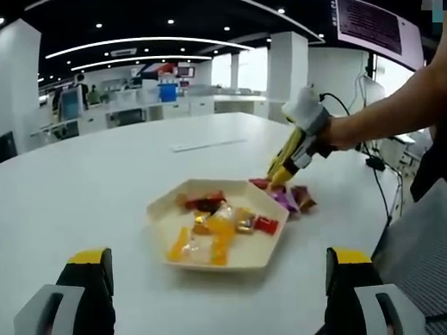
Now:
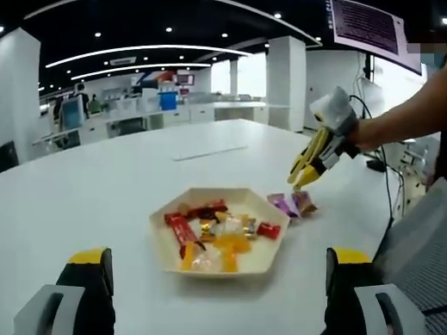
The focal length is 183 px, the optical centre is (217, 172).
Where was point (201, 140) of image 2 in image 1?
[200, 132]
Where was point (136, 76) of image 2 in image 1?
[136, 67]
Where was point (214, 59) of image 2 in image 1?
[216, 53]
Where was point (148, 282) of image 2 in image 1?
[145, 275]
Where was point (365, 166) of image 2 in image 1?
[364, 164]
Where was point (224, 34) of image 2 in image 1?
[226, 28]
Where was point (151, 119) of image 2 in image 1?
[150, 110]
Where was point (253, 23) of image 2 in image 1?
[256, 18]
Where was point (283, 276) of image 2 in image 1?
[281, 270]
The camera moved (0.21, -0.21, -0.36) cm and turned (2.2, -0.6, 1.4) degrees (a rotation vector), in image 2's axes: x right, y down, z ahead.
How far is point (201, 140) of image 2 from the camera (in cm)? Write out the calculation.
Match in image 1: (200, 132)
Lens distortion: small
With the camera's turn undone = (200, 132) rotated by (-2.2, 0.6, -1.4) degrees = (201, 140)
Parallax in x = 201 - 201 = 0 px, too small to triangulate
Depth ≈ 81.4 cm
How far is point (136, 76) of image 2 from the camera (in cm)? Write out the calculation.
Match in image 1: (136, 67)
Lens distortion: too large to triangulate
Depth ≈ 568.7 cm
